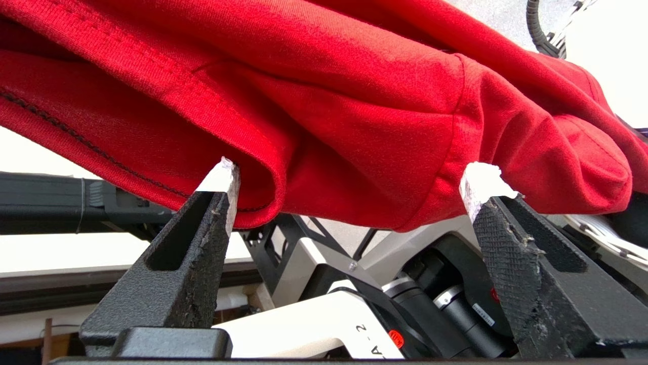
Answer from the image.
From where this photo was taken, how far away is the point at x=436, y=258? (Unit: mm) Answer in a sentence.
The distance between the lens and the point at x=436, y=258 is 652 mm.
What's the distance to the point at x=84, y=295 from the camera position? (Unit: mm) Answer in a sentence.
In camera coordinates, the point at x=84, y=295 has a depth of 1033 mm.
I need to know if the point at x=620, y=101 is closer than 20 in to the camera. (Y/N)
Y
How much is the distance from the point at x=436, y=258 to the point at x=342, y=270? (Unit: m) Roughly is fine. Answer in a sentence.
The segment joining the point at x=436, y=258 and the point at x=342, y=270 has a length of 0.29 m.
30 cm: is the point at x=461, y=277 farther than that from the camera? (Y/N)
Y
